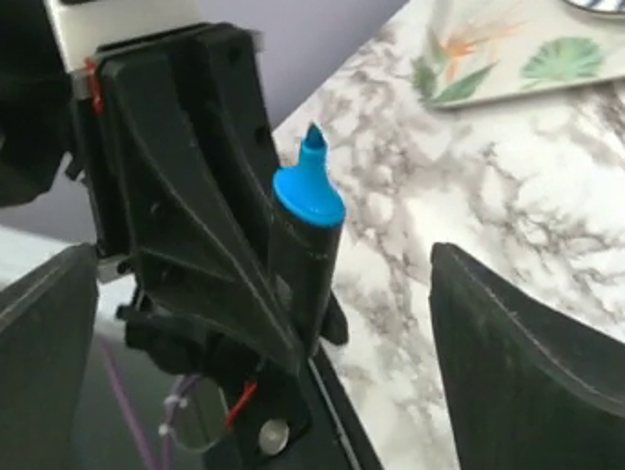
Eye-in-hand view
### the depth at the spot at pixel <95, 95>?
[A] 53.7 cm [B] 25.3 cm
[B] 25.3 cm

### depth from camera for the spot at pixel <99, 126>
[A] 47.4 cm [B] 26.5 cm
[B] 26.5 cm

### Depth of the spot at pixel <547, 166> from the viewer?
[A] 110.2 cm [B] 28.7 cm [C] 56.3 cm
[C] 56.3 cm

### i need the depth for the spot at pixel <102, 150>
[A] 26.9 cm [B] 45.9 cm
[A] 26.9 cm

### What's the depth to the spot at pixel <383, 445>?
[A] 83.4 cm [B] 35.0 cm [C] 54.0 cm
[C] 54.0 cm

### How far do you reckon the spot at pixel <547, 166> is from the spot at pixel <99, 126>?
[A] 55.9 cm [B] 39.9 cm
[B] 39.9 cm

